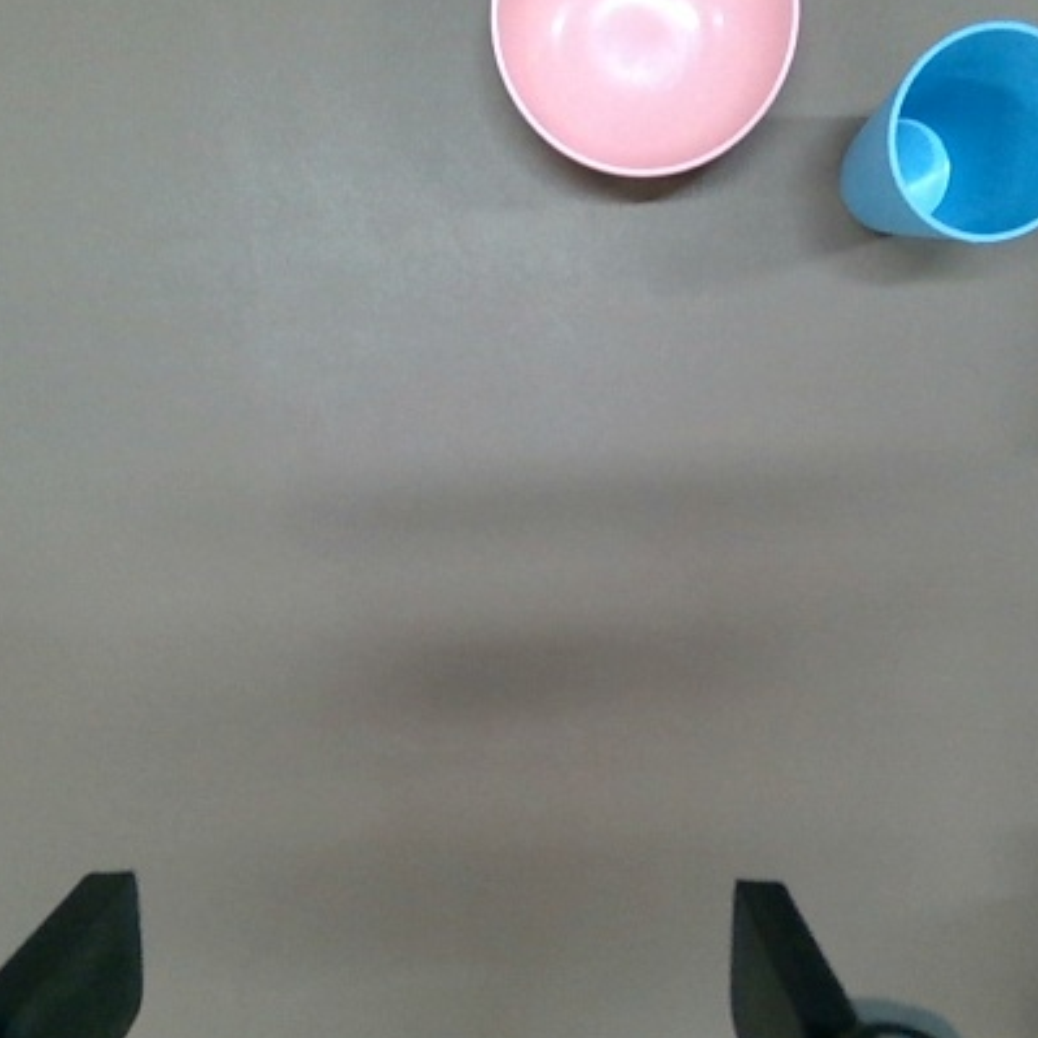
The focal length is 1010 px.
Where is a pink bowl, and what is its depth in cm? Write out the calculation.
Pixel: (646, 22)
Opposite edges: (492, 41), (794, 41)
Apparent span = 794 - 492 = 302 px
Real span: about 13.4 cm
Depth = focal length * real span / apparent span = 1010 * 13.4 / 302 = 44.8 cm
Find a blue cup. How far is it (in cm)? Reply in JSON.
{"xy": [976, 152], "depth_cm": 47.1}
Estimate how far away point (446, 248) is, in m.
0.512
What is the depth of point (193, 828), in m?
0.574
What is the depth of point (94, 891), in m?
0.141
